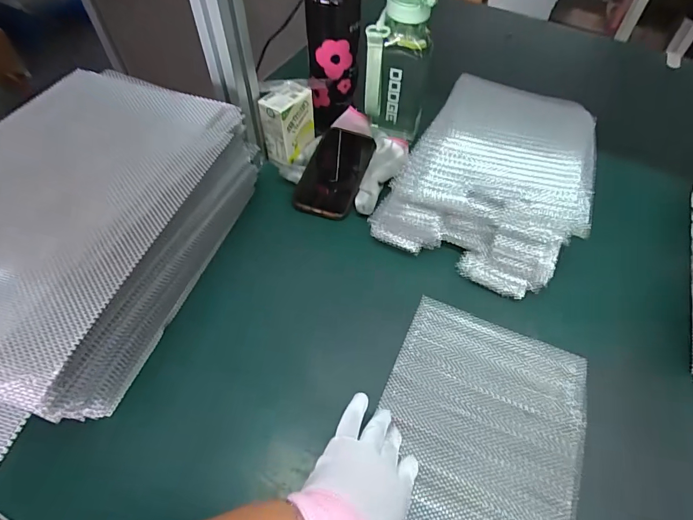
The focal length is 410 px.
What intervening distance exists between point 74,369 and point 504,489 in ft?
1.323

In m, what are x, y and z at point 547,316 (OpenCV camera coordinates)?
(0.273, 0.076, 0.535)

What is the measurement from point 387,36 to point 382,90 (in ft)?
0.236

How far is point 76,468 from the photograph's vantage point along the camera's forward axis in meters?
0.415

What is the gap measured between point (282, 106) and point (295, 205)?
0.423 feet

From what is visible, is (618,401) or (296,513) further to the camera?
(618,401)

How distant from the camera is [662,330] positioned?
0.480 m

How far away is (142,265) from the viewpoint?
0.415 m

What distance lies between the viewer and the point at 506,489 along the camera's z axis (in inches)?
14.84

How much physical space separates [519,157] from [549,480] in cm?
36.2

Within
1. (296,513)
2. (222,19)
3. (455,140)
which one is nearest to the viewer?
(296,513)

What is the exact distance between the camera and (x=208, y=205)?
1.613 feet

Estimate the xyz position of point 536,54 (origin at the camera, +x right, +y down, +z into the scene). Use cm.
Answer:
(42.9, -46.3, 89.2)

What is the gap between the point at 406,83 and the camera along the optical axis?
0.577 meters

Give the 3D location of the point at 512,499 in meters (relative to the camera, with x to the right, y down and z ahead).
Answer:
(0.156, 0.224, 0.372)

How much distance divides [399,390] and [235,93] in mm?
406

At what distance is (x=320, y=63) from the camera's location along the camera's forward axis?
0.576 m

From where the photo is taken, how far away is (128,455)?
417 mm

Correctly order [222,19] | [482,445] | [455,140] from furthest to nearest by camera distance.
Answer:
[455,140] → [222,19] → [482,445]

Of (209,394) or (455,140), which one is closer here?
(209,394)

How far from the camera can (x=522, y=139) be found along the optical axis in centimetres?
52.2

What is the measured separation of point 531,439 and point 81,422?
0.434m

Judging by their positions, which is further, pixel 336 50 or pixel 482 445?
pixel 336 50
